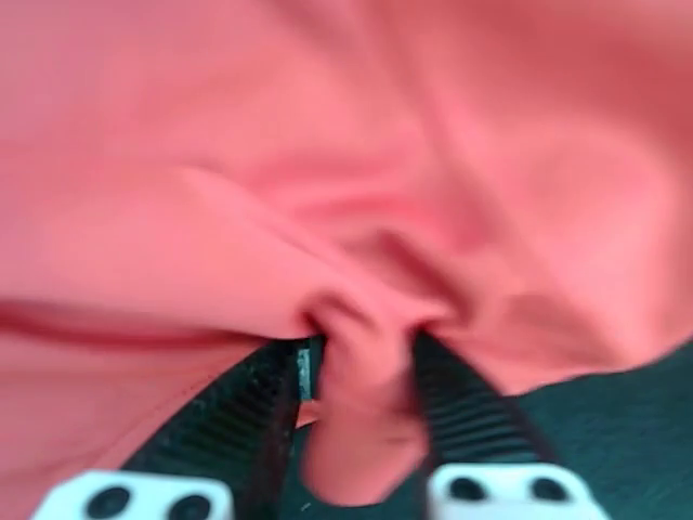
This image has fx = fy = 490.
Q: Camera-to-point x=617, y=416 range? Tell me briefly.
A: Looks like 13 cm.
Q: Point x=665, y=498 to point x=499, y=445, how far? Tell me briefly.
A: Approximately 10 cm.
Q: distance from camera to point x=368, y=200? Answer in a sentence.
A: The depth is 11 cm.
